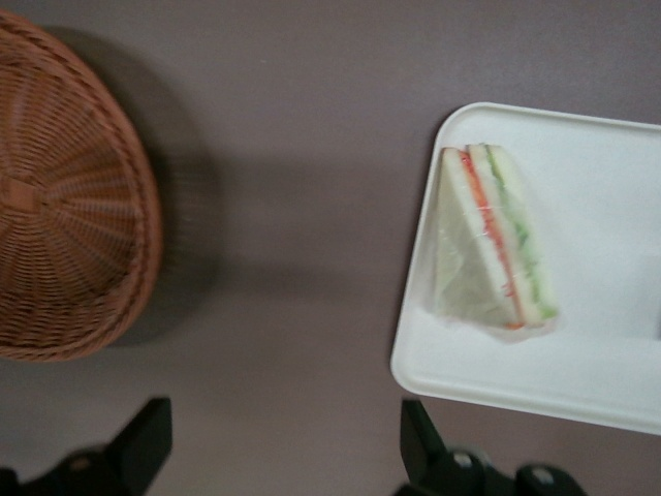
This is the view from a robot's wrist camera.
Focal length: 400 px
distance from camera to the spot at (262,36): 30.6 cm.
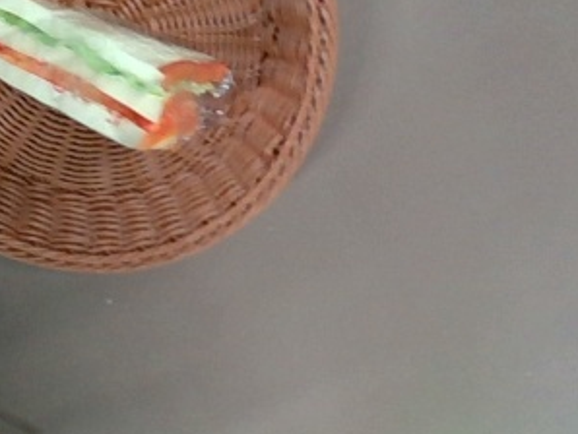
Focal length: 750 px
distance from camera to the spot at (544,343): 64.2 cm.
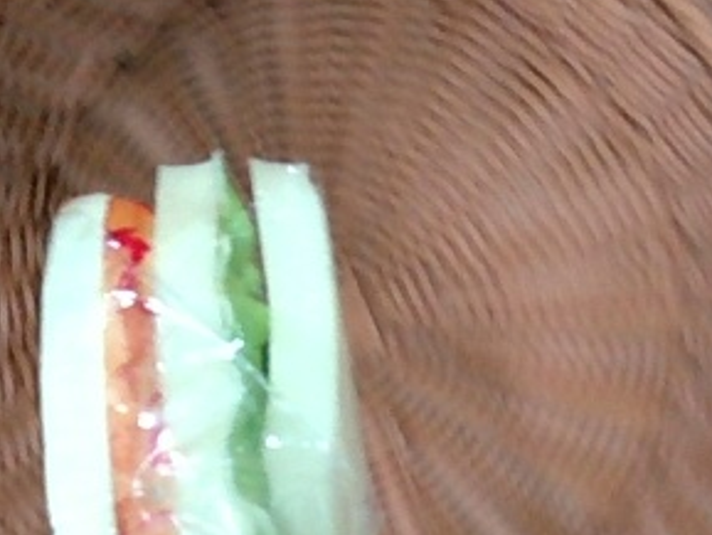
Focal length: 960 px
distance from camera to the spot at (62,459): 12.6 cm.
